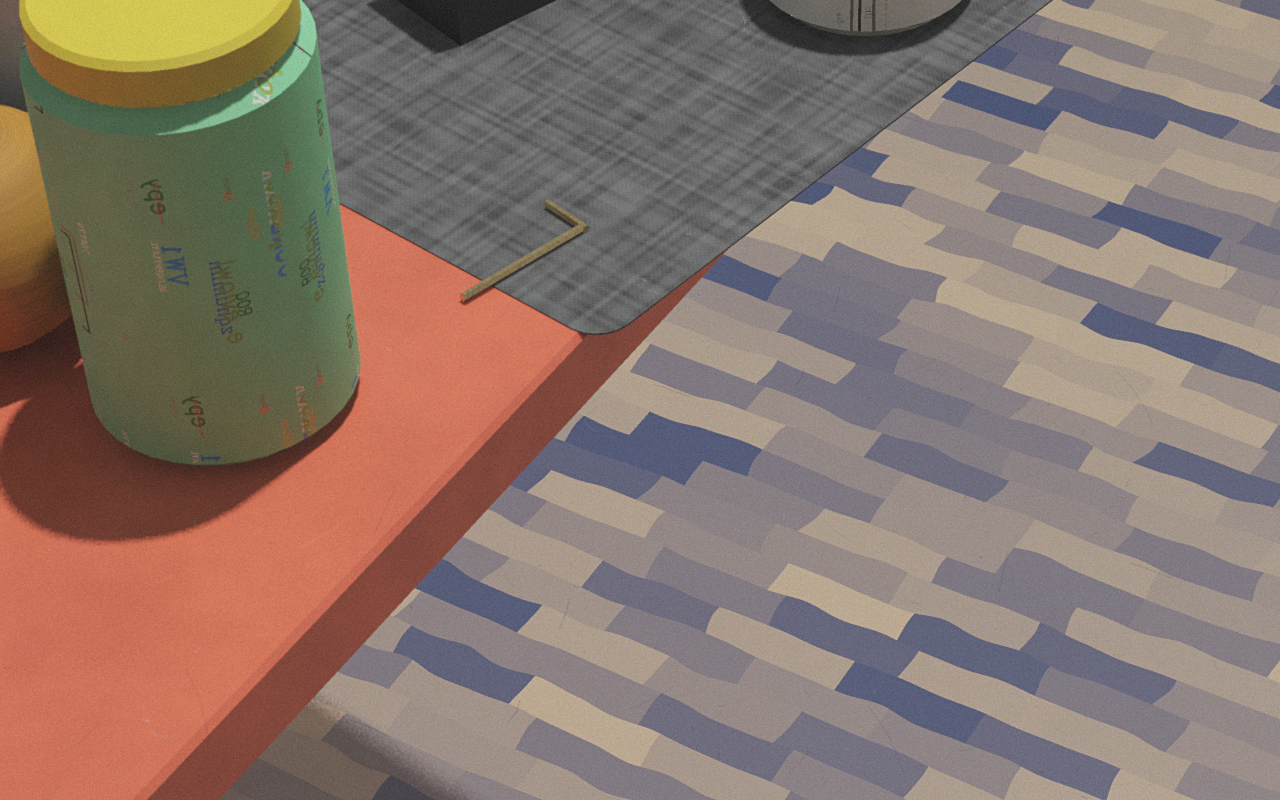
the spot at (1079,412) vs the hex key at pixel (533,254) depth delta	1.09 m
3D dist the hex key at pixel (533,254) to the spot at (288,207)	0.13 m
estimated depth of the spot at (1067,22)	2.36 m
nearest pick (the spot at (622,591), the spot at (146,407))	the spot at (146,407)
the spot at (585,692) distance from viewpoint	1.84 m
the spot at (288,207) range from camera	0.80 m
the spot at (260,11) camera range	0.78 m
